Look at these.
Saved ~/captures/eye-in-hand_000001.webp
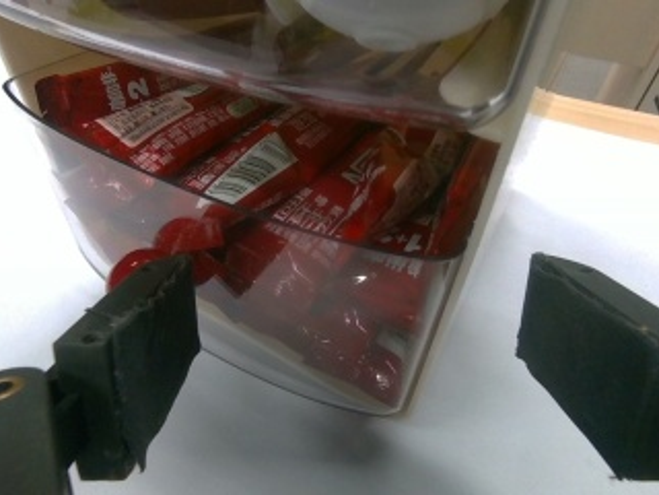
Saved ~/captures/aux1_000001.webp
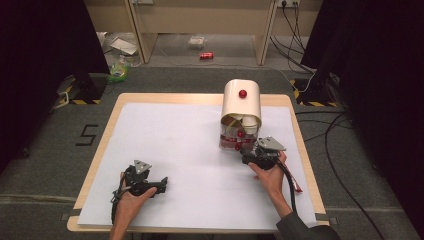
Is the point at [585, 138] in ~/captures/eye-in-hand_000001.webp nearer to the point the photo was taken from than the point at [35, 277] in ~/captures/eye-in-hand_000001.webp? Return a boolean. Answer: false
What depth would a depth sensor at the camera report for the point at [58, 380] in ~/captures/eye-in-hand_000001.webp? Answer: ~6.3 centimeters
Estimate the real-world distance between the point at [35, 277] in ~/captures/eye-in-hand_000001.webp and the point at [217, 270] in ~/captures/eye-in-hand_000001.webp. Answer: ~11.5 centimeters
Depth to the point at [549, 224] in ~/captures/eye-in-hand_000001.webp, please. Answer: ~21.1 centimeters
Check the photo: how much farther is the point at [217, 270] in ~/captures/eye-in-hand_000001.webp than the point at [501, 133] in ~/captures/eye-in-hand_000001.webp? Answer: ~3.9 centimeters
